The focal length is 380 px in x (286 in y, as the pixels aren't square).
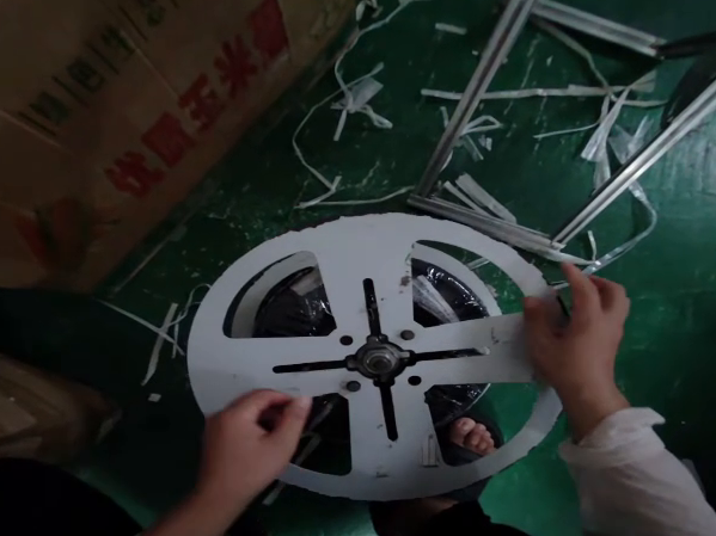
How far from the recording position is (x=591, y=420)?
10.37 inches

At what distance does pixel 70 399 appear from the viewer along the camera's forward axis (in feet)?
1.52

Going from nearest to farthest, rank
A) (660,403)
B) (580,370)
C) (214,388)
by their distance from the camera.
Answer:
(580,370) → (214,388) → (660,403)

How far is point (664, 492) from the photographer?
0.21 meters

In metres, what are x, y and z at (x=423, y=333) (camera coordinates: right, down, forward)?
(0.063, 0.084, 0.354)

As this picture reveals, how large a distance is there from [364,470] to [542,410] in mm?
194

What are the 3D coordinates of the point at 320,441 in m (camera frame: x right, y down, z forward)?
(-0.054, 0.325, 0.479)

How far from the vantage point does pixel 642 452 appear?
234mm

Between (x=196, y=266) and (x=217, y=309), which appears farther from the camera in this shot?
(x=196, y=266)

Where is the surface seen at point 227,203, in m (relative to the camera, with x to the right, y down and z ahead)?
(-0.183, -0.113, 0.568)

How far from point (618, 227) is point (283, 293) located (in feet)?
1.60

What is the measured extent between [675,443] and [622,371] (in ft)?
0.57

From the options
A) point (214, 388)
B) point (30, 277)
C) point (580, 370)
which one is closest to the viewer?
point (580, 370)

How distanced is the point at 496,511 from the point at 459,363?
1.234 ft

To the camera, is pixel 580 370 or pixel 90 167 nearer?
pixel 580 370

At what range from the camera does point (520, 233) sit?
21.43 inches

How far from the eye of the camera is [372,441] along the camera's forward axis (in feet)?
1.10

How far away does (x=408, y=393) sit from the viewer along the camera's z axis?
0.34 meters

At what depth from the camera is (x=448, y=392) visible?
1.376ft

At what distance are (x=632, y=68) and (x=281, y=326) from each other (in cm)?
67.0

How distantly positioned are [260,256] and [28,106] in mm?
200

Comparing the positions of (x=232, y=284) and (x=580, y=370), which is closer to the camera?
(x=580, y=370)

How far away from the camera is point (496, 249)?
0.37m
